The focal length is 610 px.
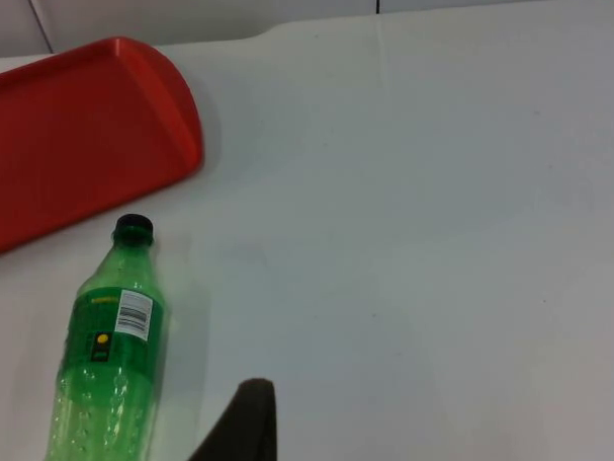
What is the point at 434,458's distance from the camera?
1.271 feet

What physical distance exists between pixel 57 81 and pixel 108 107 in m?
0.086

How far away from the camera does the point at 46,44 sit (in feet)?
2.481

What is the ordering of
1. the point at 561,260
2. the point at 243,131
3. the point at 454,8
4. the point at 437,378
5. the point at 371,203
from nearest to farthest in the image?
the point at 437,378 < the point at 561,260 < the point at 371,203 < the point at 243,131 < the point at 454,8

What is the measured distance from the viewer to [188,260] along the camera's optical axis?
0.509 m

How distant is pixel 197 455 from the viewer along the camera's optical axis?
0.281 feet

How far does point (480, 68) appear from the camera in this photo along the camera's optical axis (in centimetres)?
65.3

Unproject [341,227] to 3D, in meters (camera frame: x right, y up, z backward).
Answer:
(0.029, 0.003, -0.521)

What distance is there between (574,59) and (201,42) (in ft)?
1.379

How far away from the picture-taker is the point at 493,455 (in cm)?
38.6

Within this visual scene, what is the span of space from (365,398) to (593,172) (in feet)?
0.961

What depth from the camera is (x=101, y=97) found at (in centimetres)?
66.1

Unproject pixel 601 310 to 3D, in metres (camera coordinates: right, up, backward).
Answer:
(0.213, -0.058, -0.451)

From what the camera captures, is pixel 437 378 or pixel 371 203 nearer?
pixel 437 378

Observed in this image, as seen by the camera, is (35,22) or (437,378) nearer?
(437,378)

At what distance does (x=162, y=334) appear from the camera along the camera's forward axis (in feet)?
1.519

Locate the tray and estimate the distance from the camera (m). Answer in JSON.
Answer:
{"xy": [70, 143], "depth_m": 0.614}
